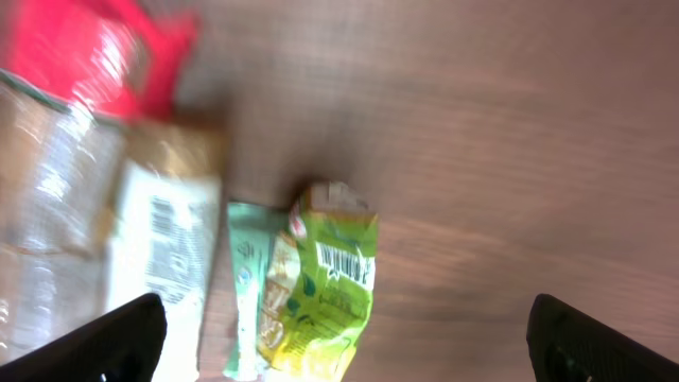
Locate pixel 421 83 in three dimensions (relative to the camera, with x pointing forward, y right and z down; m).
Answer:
(0.250, 0.059, -0.079)

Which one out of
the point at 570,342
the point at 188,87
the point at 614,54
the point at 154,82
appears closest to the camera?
the point at 570,342

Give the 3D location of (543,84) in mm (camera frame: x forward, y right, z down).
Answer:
(272, 161, -86)

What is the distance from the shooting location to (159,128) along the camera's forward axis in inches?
7.30

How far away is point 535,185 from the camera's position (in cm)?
30.0

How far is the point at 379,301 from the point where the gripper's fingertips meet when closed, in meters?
0.220

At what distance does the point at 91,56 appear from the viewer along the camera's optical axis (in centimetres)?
16.6

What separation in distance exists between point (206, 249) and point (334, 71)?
0.470 ft

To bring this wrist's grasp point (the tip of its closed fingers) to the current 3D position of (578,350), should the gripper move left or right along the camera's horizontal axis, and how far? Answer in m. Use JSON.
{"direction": "right", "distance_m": 0.049}

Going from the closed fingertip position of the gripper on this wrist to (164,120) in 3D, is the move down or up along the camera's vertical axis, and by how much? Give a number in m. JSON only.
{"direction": "up", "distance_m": 0.074}

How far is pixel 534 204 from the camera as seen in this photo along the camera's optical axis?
1.004ft

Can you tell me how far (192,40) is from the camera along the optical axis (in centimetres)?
21.0

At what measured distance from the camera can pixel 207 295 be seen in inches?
10.45

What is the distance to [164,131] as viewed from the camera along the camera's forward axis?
0.185m

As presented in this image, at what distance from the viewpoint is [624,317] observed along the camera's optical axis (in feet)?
1.256

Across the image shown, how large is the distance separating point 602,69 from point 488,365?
0.981 feet

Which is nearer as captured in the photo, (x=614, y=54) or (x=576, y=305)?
(x=614, y=54)

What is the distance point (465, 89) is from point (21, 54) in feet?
0.882

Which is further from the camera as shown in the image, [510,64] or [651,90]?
[651,90]

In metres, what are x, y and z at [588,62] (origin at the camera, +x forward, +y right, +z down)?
(0.275, 0.199, -0.105)

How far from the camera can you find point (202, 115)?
22.5 centimetres

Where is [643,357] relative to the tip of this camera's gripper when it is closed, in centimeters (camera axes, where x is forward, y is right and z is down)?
(-3.4, 5.6, -0.4)

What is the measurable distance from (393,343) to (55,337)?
0.834 ft

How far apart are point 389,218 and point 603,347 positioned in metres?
0.214

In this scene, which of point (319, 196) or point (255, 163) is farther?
point (255, 163)

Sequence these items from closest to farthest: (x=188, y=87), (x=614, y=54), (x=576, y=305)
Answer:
1. (x=188, y=87)
2. (x=614, y=54)
3. (x=576, y=305)

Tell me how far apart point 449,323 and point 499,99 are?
0.681 feet
